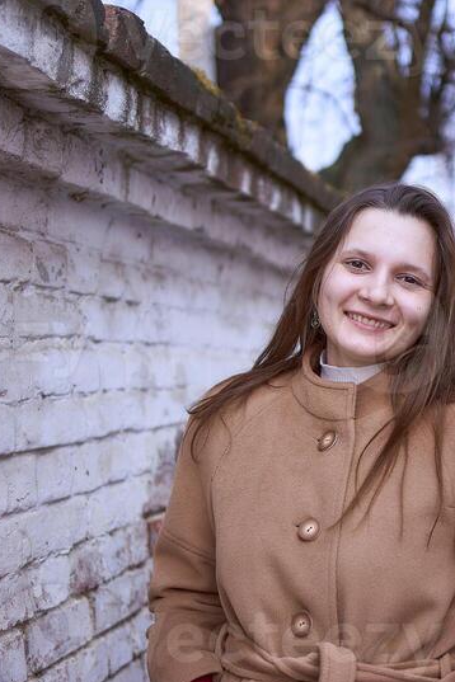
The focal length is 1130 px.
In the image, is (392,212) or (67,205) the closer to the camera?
(392,212)

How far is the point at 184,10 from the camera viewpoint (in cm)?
482

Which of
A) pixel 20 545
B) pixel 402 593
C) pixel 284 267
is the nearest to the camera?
pixel 402 593

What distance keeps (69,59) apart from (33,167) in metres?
0.25

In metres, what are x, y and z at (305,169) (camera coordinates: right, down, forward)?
(0.28, -0.62, 4.06)

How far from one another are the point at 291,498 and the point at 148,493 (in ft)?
3.62

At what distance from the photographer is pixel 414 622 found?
187 centimetres

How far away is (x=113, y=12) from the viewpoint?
2.12m

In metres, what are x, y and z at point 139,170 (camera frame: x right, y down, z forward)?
(-0.21, -0.40, 2.69)

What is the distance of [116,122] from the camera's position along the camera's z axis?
2.24 metres

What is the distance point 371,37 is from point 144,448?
4.34m

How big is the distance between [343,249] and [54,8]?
659 millimetres

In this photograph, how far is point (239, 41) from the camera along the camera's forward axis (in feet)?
21.5

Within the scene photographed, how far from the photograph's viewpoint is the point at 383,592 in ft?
6.05

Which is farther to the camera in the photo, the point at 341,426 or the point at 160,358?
the point at 160,358

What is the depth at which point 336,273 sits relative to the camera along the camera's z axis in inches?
80.8

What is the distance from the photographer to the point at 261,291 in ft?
13.9

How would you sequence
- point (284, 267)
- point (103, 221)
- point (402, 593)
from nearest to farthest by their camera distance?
point (402, 593), point (103, 221), point (284, 267)

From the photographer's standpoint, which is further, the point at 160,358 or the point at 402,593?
the point at 160,358

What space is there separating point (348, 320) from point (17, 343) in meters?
0.64

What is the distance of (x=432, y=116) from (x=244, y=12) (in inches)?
56.3

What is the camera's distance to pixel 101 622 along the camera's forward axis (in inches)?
102

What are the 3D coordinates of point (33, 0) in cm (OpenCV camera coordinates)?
(-30, -52, 176)
